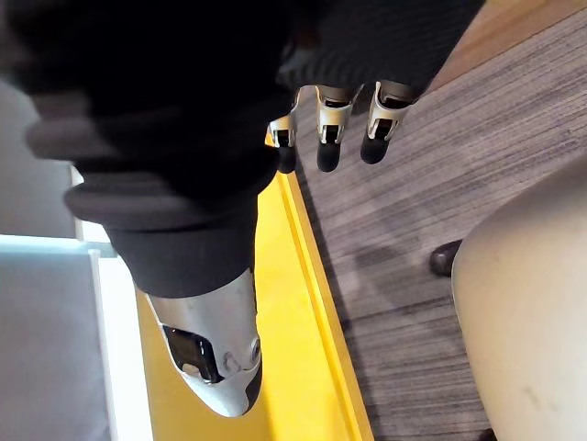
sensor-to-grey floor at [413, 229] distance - 0.59 meters
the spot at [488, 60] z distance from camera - 0.56 meters
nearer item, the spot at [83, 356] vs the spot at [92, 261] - the spot at [83, 356]
